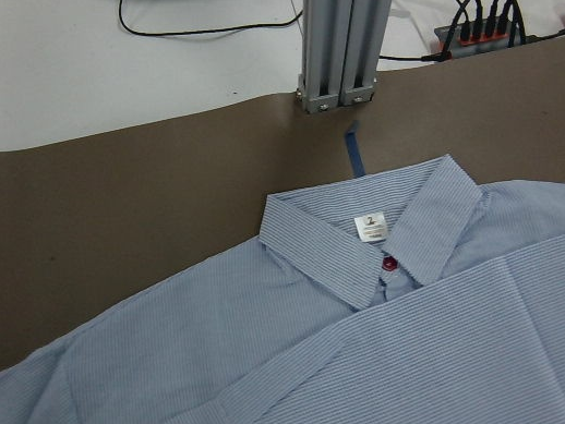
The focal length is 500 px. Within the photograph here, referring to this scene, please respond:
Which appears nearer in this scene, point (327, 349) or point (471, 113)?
point (327, 349)

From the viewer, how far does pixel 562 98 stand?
0.48 metres

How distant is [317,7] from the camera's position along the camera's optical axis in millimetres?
356

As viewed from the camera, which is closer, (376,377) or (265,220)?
(376,377)

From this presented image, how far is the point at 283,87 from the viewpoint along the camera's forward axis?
2.035ft

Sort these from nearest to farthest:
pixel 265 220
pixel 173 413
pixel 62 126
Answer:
pixel 173 413, pixel 265 220, pixel 62 126

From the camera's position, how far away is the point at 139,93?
624mm

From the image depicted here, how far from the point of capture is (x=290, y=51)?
64.2 centimetres

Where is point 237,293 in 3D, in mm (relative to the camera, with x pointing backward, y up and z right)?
(-417, -68, -37)

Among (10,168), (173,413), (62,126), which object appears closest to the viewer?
(173,413)

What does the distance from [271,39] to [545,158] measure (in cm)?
36.4

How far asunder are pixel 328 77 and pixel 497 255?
8.14 inches

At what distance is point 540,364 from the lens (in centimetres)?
38.6

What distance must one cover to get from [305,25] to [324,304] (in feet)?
0.72

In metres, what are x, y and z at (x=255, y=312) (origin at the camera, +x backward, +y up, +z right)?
(-0.412, -0.082, -0.022)

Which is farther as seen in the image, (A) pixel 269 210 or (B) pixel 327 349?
(A) pixel 269 210

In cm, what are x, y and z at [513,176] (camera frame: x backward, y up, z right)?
(-45.0, 3.2, 20.6)

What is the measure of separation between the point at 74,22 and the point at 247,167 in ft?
1.28

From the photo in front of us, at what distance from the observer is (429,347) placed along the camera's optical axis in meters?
0.39

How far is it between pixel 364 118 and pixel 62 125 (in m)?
0.37

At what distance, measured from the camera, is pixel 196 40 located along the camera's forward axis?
654 millimetres

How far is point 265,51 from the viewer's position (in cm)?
64.3

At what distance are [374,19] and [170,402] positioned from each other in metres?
0.33
